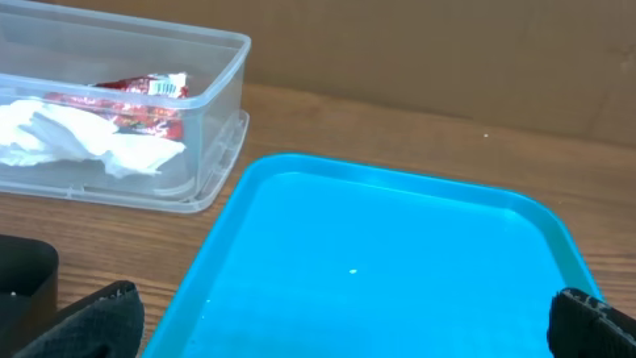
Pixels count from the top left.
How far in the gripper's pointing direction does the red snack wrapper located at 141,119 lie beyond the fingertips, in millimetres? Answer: That'd be 228 millimetres.
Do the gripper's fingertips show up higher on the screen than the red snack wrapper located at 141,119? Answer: No.
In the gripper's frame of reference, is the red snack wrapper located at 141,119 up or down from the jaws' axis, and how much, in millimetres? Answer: It's 45 millimetres down in the gripper's frame.
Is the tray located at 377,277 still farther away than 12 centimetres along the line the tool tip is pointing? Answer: yes
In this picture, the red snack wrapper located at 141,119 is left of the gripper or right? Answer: Left, that's it.
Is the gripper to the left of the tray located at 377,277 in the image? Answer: yes
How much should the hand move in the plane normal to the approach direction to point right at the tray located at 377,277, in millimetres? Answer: It's 22 millimetres right and 156 millimetres down.
